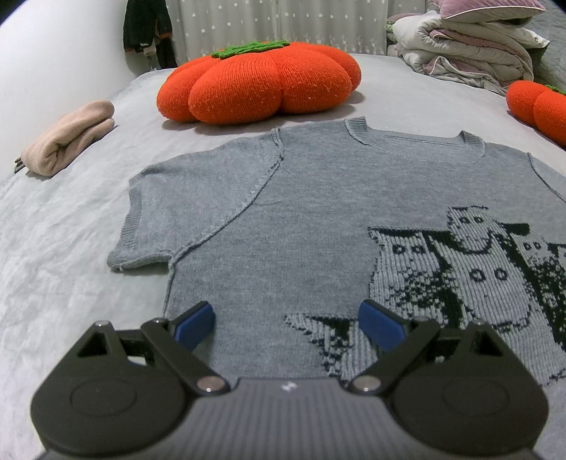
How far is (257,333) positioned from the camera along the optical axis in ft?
0.455

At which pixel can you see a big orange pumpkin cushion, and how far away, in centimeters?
[260,81], 30.9 centimeters

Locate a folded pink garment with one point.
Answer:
(69, 138)

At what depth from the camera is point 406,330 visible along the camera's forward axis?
9.7 cm

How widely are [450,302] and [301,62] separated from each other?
36.6cm

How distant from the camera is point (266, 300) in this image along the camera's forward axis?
153 millimetres

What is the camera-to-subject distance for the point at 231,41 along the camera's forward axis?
1757mm

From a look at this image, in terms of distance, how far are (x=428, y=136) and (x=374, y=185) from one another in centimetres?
16.8

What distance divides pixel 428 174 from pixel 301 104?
20.9 centimetres

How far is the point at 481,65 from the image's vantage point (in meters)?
0.590

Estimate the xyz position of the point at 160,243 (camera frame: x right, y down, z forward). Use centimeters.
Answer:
(-9.6, 0.0, 18.0)

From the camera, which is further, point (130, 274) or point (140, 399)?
point (130, 274)

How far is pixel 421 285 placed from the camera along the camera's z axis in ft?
0.493

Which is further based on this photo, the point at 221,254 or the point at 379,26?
the point at 379,26

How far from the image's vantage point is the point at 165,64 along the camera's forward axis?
187.2 centimetres

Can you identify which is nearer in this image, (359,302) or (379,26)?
(359,302)

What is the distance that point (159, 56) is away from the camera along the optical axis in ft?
5.839

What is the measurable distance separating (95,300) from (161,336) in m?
0.129

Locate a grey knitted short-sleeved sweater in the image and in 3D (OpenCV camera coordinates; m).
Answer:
(301, 219), at (0.009, -0.018, 0.199)

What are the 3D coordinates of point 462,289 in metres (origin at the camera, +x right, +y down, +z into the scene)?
(0.113, 0.030, 0.143)
